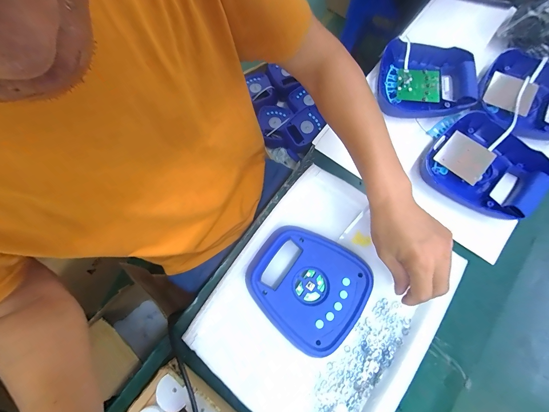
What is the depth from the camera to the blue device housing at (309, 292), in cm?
36.2
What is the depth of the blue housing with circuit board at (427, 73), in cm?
48.4
